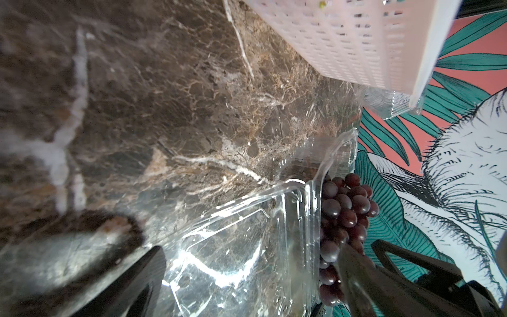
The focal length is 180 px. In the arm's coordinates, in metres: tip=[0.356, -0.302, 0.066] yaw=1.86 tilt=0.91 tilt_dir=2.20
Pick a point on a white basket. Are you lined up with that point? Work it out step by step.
White basket: at (372, 43)
Where the gripper would land if lowered straight down: (196, 221)
Offset right in the image ≈ 0.071 m
Offset up in the image ≈ 0.107 m
Image right, in the arm's axes = (cos(yaw), sin(yaw)) = (cos(1.86), sin(1.86)) = (-0.285, 0.958)
Image up, in the arm's axes = (-sin(yaw), cos(yaw)) = (-0.958, -0.285)
Move = offset right · image right + offset up · image up = 0.071 · (-0.285, 0.958) + 0.107 · (-0.958, -0.285) = (-0.123, 0.038) m
New position = tip + move = (0.356, -0.302) + (-0.123, 0.038) = (0.233, -0.264) m
Distance to move = √((-0.123)² + 0.038²) = 0.129 m
Lined up (within 0.02 m)? 0.129 ≥ 0.02, so no
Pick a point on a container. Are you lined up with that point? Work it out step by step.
Container: at (243, 269)
Where the gripper would land if lowered straight down: (196, 221)
Offset right in the image ≈ 0.053 m
Offset up in the image ≈ -0.075 m
Image right, in the arm's axes = (cos(yaw), sin(yaw)) = (cos(1.86), sin(1.86)) = (-0.285, 0.958)
Image up, in the arm's axes = (-sin(yaw), cos(yaw)) = (-0.958, -0.285)
Move = offset right · image right + offset up · image up = 0.053 · (-0.285, 0.958) + (-0.075) · (-0.958, -0.285) = (0.057, 0.072) m
New position = tip + move = (0.356, -0.302) + (0.057, 0.072) = (0.413, -0.230) m
Distance to move = √(0.057² + 0.072²) = 0.092 m
Lined up (within 0.02 m)? 0.092 ≥ 0.02, so no
